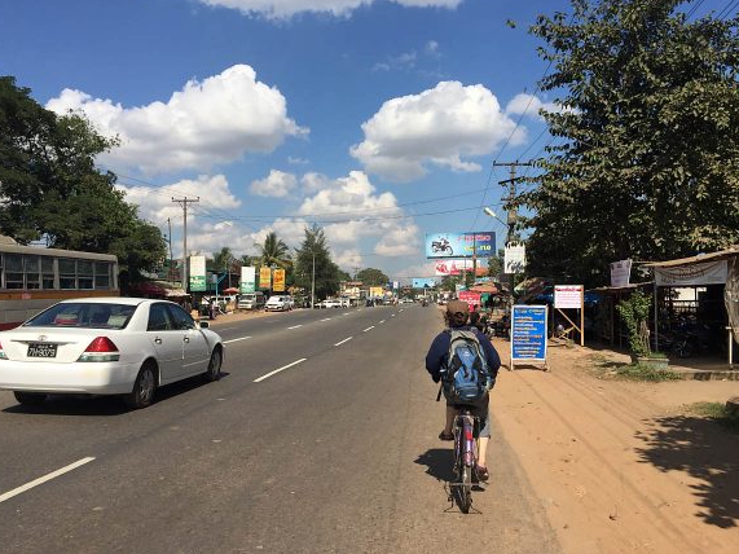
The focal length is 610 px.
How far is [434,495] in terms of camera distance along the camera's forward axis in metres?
5.42

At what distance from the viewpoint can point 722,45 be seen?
58.4 feet

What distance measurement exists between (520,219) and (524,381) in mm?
12469

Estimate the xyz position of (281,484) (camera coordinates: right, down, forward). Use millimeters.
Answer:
(-796, 1879, 5537)

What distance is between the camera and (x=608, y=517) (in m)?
4.98

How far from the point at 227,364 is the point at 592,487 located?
10.3 metres

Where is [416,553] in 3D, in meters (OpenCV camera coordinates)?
(0.32, 1.88, 4.16)

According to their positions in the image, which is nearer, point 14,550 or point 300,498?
point 14,550

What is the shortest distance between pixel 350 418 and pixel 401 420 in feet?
2.41

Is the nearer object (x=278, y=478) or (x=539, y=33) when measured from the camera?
(x=278, y=478)

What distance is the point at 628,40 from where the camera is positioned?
1846 cm

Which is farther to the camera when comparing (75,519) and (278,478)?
(278,478)

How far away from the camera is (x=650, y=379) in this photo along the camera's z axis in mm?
12730

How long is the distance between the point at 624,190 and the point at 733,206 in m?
3.16

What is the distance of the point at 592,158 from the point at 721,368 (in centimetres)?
690

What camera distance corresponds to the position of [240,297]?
70.5 m

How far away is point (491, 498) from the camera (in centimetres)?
541

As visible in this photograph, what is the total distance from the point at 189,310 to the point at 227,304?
17.9 meters

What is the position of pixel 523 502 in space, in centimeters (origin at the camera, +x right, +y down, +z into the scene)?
(134, 196, 531)

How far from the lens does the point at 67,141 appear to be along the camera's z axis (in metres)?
39.6

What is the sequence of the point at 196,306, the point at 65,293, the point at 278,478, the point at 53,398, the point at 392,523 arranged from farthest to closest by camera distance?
the point at 196,306
the point at 65,293
the point at 53,398
the point at 278,478
the point at 392,523

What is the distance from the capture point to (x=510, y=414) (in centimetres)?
943

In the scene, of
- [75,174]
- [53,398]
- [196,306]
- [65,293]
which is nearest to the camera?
[53,398]
